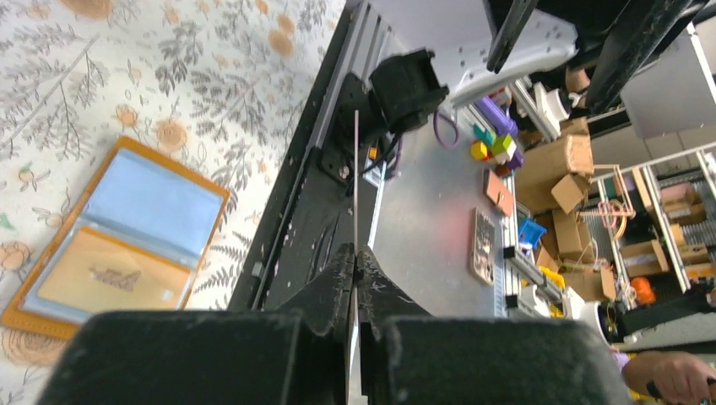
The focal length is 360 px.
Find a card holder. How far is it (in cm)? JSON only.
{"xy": [120, 259], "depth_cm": 27.3}
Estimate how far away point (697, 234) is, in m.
3.209
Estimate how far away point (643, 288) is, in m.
3.200
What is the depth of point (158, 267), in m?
0.290
